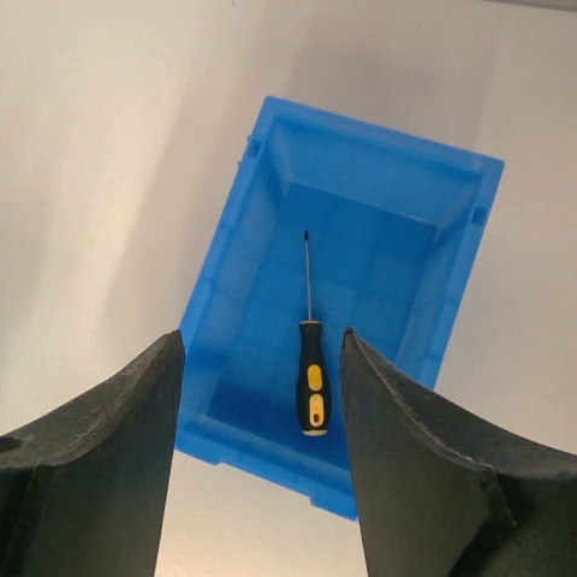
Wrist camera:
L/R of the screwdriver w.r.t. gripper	right
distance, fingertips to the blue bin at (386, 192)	266 millimetres
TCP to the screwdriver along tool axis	106 millimetres
